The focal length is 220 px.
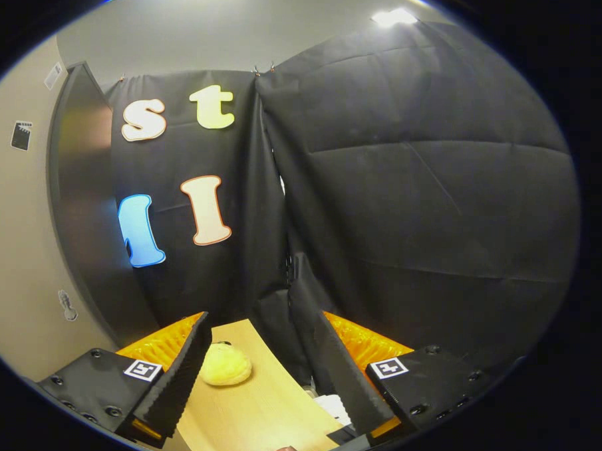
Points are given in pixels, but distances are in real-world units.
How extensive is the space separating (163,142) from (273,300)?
91.9 cm

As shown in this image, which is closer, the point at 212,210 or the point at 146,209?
the point at 146,209

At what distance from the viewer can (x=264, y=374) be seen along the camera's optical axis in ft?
1.632

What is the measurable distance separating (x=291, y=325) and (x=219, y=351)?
0.472 meters

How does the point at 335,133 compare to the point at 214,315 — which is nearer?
the point at 335,133

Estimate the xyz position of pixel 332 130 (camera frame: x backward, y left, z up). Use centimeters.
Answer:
(-61.9, -11.2, 34.3)

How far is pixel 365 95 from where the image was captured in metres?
0.505

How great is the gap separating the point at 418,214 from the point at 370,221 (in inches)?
5.70

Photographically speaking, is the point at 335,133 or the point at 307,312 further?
the point at 307,312

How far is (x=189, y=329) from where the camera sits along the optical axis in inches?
4.04

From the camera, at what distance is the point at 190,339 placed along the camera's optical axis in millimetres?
90

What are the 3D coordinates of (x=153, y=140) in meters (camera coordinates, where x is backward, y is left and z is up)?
(-0.618, 0.556, 0.387)

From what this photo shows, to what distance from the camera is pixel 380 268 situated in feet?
1.907

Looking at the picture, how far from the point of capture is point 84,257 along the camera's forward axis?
7.27 inches

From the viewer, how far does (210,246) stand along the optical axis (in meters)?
0.813

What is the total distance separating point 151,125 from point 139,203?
0.374m

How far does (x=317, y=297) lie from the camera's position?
2.786 ft

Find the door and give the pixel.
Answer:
[78,208]
